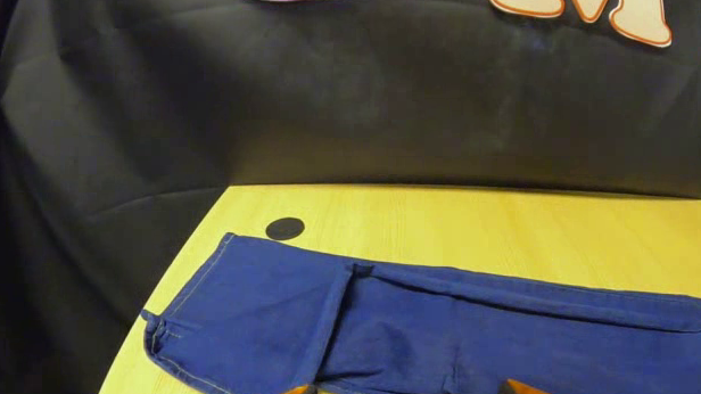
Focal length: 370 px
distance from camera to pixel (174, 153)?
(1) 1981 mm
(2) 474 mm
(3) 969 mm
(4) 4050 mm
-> (2) 474 mm
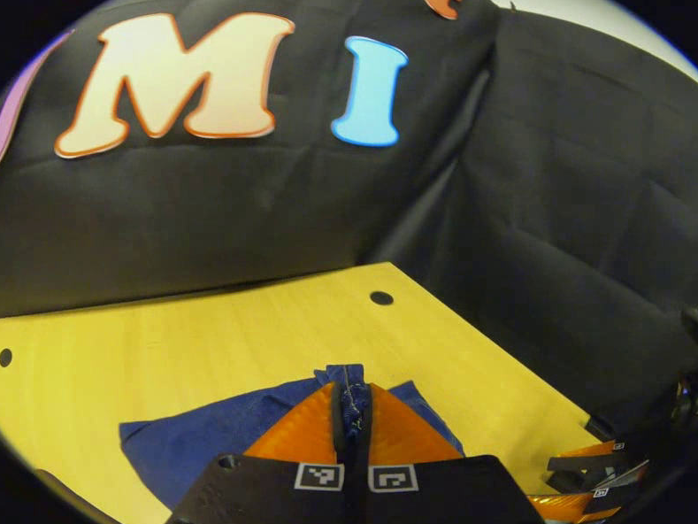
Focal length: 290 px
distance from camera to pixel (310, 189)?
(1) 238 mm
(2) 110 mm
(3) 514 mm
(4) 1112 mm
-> (3) 514 mm
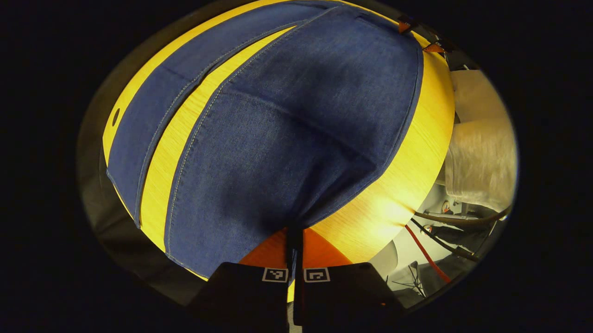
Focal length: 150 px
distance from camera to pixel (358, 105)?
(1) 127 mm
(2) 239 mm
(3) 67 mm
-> (1) 127 mm
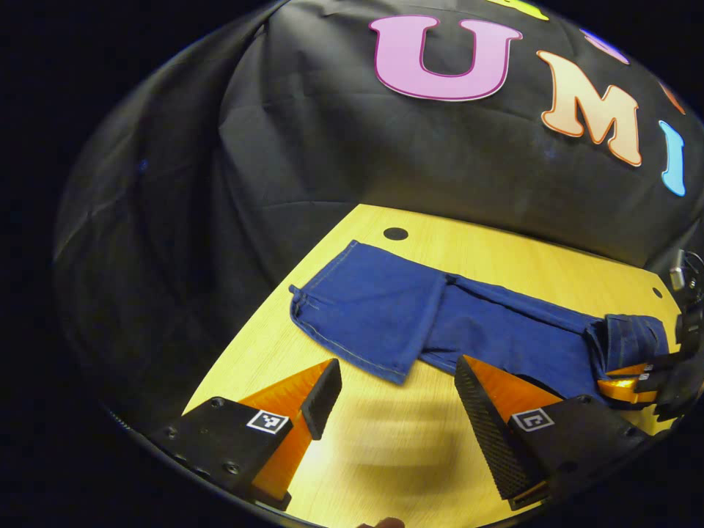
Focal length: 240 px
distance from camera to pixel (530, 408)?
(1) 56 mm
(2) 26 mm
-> (1) 56 mm
